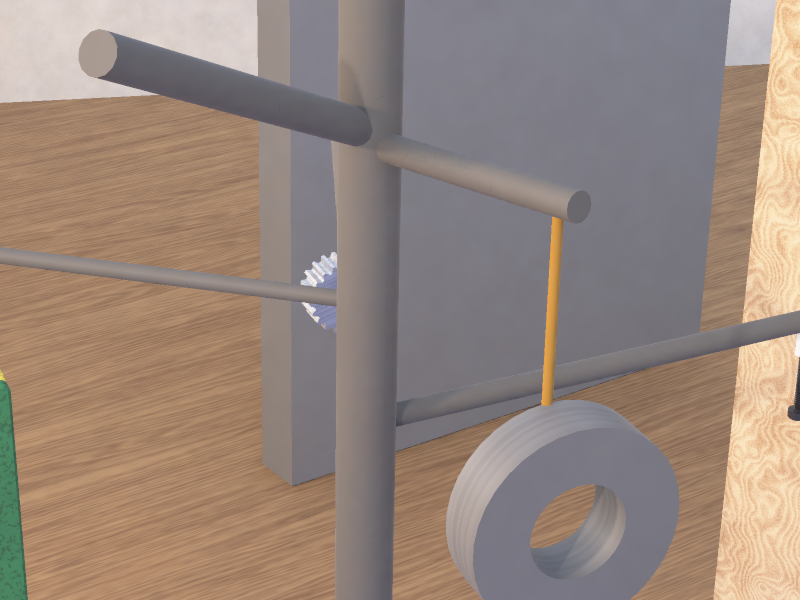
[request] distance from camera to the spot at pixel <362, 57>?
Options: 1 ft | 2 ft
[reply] 2 ft
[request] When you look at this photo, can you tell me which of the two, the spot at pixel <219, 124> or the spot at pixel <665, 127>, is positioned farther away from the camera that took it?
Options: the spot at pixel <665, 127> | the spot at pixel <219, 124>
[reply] the spot at pixel <219, 124>
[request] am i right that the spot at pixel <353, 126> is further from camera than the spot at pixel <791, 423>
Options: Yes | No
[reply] No
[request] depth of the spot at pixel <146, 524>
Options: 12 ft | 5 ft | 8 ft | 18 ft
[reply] 8 ft
